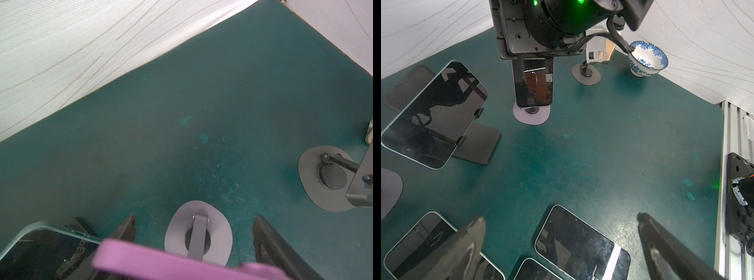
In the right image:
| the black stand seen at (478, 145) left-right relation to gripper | left |
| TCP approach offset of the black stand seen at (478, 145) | 19 centimetres |
